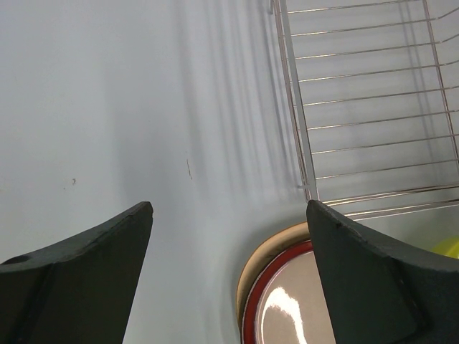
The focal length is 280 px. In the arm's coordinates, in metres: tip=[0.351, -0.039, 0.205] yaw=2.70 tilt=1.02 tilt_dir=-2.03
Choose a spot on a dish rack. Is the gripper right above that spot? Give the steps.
Dish rack: at (370, 68)
Where the gripper would land: (224, 210)
Gap right in the picture: about 0.192 m
Gap up in the picture: about 0.185 m
Picture right, in the arm's axes = (cos(yaw), sin(yaw)) = (cos(2.70), sin(2.70)) = (-0.904, 0.427)
Picture up, in the arm's axes = (-sin(yaw), cos(yaw)) = (-0.427, -0.904)
Move = gap right * picture right + gap up * picture up = 0.192 * (-0.904, 0.427) + 0.185 * (-0.427, -0.904) = (-0.253, -0.085) m
New position = tip + move = (0.351, -0.039) + (-0.253, -0.085) = (0.098, -0.124) m
Length of the move = sqrt((-0.253)^2 + (-0.085)^2) = 0.267 m
Lined up (within 0.02 m)? 0.267 >= 0.02, so no
